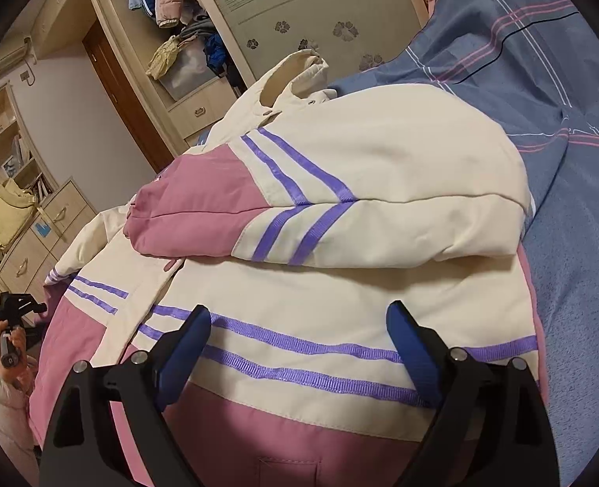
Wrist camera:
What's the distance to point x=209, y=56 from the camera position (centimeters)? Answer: ~80.0 centimeters
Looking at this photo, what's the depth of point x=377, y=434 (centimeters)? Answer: ~7.1 centimeters
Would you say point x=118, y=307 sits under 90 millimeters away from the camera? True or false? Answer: false
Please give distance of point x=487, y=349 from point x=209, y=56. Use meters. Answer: ~1.250 meters
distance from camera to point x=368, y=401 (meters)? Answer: ~0.082 meters
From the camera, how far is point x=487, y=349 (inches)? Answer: ~3.1 inches
